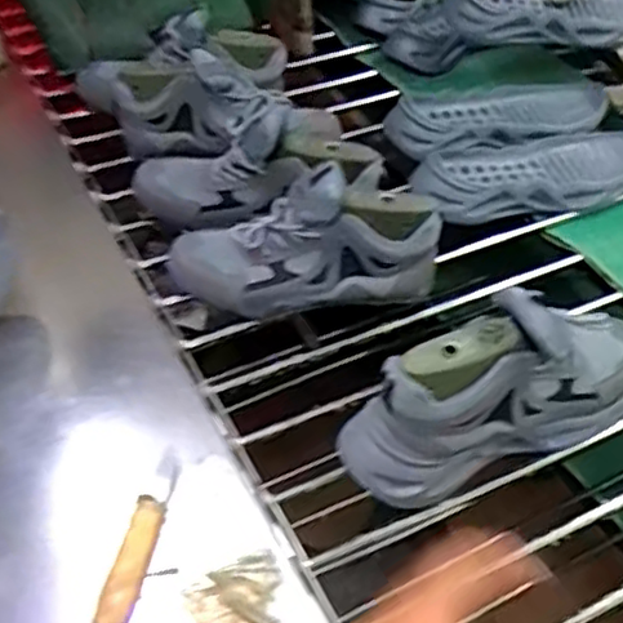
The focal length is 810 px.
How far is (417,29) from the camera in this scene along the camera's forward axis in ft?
4.356

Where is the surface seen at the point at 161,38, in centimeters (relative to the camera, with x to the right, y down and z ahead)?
(-20.8, -38.1, 115.1)

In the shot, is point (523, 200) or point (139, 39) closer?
point (523, 200)

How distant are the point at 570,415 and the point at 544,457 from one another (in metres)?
0.049

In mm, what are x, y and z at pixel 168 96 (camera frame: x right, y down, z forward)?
(-179, -271, 1035)

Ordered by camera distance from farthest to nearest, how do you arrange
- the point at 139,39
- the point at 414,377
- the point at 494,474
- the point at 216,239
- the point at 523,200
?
the point at 139,39
the point at 523,200
the point at 216,239
the point at 494,474
the point at 414,377

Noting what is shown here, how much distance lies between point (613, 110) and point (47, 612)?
98.3cm

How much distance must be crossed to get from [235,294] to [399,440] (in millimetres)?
274

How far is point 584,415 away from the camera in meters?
0.741

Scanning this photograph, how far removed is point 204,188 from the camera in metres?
0.956

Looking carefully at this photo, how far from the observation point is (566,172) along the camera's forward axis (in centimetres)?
106.8

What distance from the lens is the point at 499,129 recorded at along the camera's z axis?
1.141 meters

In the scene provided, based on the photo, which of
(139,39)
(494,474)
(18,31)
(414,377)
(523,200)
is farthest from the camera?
(18,31)

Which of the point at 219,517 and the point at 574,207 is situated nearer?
the point at 219,517

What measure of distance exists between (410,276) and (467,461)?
248mm

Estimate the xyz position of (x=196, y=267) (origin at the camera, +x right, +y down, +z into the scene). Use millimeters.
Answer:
(-123, -47, 879)

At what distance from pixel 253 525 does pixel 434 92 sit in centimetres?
78.8

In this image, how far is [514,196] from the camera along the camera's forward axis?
1027mm

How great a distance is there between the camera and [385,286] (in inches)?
34.72

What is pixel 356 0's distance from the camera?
148.4 cm

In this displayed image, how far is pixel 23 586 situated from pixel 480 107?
35.03 inches

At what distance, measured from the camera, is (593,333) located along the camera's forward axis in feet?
2.360

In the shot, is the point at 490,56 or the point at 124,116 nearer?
the point at 124,116
